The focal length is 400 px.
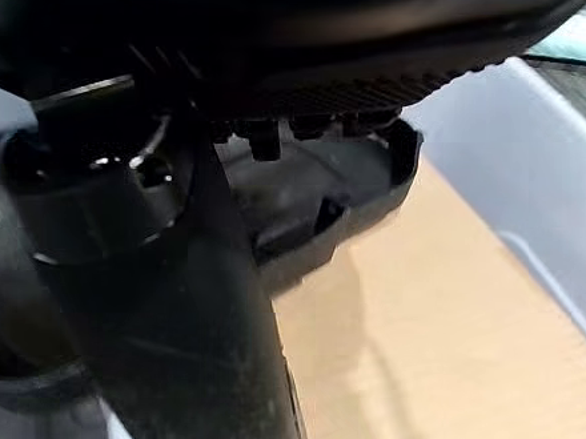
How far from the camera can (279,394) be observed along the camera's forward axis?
8.9cm

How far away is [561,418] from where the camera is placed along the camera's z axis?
0.20 meters

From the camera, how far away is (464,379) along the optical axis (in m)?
0.20

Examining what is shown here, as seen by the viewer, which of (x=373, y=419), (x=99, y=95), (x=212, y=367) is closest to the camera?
(x=99, y=95)

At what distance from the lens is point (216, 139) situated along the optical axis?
0.07 metres

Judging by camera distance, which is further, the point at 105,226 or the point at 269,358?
the point at 269,358

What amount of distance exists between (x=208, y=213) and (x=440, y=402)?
18.3cm

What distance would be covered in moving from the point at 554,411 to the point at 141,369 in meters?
0.21

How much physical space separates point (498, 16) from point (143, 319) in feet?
0.22

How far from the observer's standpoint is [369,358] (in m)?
0.20

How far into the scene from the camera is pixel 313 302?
0.703 ft

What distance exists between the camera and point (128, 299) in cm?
6.0

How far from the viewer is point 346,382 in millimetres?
197

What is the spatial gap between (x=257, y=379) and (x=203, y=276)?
0.03 meters

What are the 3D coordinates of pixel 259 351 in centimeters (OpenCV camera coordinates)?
(-0.7, 2.6, 7.9)

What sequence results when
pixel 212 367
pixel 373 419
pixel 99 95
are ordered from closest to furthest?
1. pixel 99 95
2. pixel 212 367
3. pixel 373 419

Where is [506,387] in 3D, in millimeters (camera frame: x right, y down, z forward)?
(105, 83, 206)

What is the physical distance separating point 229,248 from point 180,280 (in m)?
0.01

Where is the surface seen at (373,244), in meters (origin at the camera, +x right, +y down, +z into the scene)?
(0.047, 0.014, 0.240)

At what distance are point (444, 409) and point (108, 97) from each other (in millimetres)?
204

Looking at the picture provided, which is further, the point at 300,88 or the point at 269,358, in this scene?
the point at 269,358

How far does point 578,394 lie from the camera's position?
0.681 feet

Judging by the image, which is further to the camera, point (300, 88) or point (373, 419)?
point (373, 419)
